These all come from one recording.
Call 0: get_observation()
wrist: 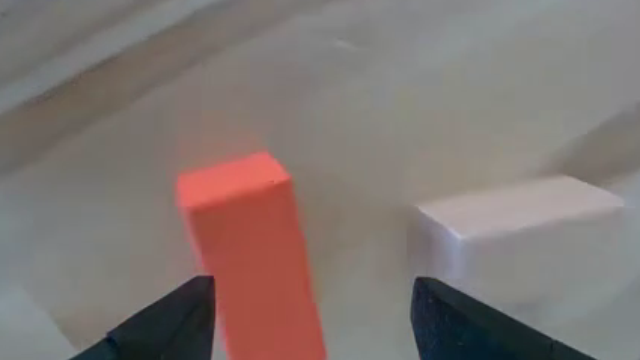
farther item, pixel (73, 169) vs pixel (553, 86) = pixel (553, 86)
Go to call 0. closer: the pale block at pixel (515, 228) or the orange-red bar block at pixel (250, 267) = orange-red bar block
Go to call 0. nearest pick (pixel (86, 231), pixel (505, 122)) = pixel (86, 231)
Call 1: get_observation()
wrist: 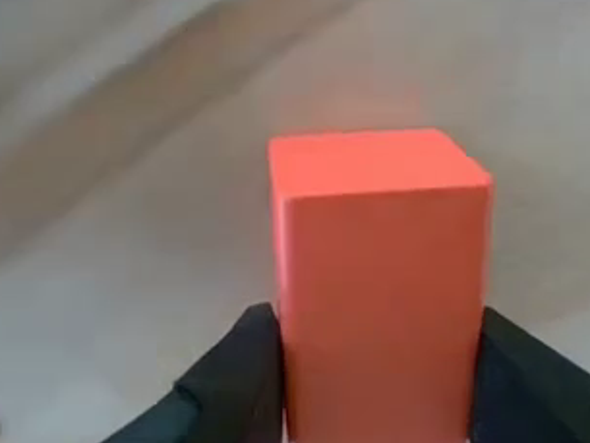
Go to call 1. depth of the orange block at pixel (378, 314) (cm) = 9
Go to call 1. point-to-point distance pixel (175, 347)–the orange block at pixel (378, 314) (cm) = 5
